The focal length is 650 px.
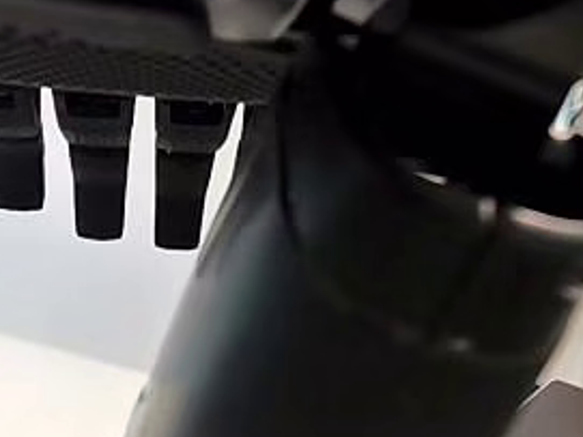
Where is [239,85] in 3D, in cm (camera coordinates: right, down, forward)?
(-0.6, -1.6, 7.8)

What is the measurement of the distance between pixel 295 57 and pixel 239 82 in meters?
0.016

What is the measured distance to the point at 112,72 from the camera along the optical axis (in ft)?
0.253

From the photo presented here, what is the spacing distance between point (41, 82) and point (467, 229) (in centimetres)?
5.8

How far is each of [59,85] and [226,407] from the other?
0.048 m

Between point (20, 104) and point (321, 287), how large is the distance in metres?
0.079

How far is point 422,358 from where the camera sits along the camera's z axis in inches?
2.56

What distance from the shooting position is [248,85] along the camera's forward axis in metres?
0.078

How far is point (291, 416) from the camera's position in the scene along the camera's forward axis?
0.069m

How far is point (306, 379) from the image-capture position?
0.067 m

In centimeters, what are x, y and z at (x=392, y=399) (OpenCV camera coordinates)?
(1.0, 1.8, 6.7)

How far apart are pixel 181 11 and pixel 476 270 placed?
1.41 inches

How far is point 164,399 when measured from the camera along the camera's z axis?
78mm

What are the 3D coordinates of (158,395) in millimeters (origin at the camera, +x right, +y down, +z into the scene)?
(-17, 22, 80)

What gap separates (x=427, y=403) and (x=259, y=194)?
0.027 metres

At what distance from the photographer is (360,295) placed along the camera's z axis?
0.206ft

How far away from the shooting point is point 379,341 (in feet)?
0.212

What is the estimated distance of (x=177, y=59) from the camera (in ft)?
0.237
